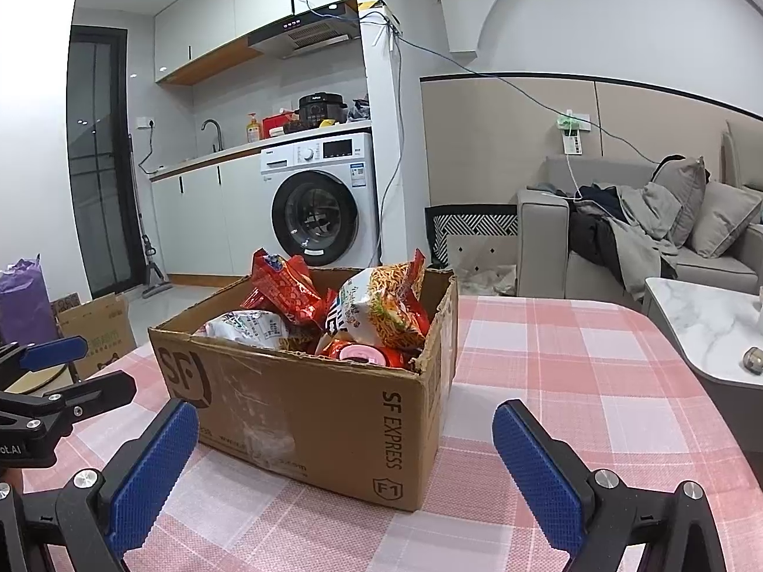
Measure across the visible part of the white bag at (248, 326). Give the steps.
True size ≈ 5.9 cm
Edges: (210, 319), (289, 334)
Size in pixels = √((289 − 210)² + (334 − 319)²) = 80 px
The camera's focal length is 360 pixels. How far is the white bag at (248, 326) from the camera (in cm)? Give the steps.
Depth = focal length × true size / size in pixels = 360 × 5.9 / 80 = 26.6 cm
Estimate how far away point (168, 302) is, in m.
2.313
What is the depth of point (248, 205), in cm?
209.3
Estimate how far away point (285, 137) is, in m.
1.790
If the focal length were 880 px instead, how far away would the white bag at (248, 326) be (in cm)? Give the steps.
Depth = focal length × true size / size in pixels = 880 × 5.9 / 80 = 64.9 cm
